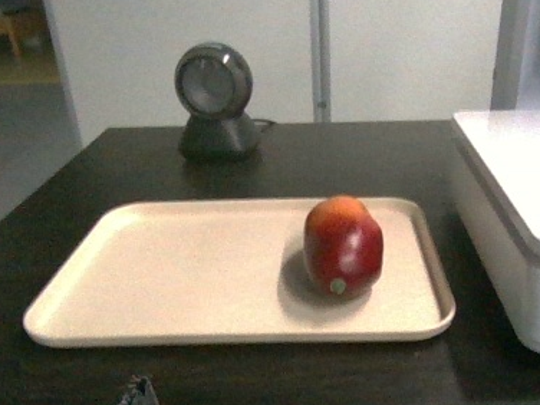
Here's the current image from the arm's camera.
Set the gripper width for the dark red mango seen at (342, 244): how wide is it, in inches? roughly 2.2 inches
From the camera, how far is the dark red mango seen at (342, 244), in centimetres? roughly 40.6 centimetres
